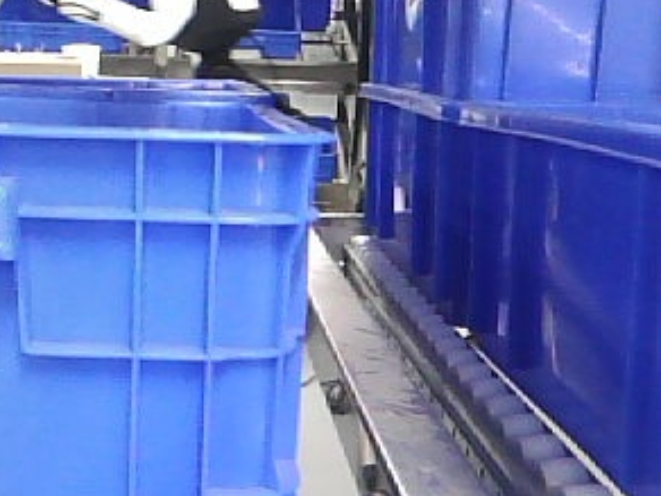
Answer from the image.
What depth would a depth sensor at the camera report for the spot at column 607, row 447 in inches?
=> Estimated at 21.4 in.
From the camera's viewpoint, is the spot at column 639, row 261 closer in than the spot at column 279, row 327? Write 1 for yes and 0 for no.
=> 0
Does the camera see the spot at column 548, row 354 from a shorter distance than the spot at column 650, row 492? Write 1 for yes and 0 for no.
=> 0
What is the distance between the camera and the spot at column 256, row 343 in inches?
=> Approximately 15.7 in.
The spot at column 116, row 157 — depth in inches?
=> Somewhere near 14.7 in.
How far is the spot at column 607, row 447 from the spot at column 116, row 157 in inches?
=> The distance is about 11.5 in.
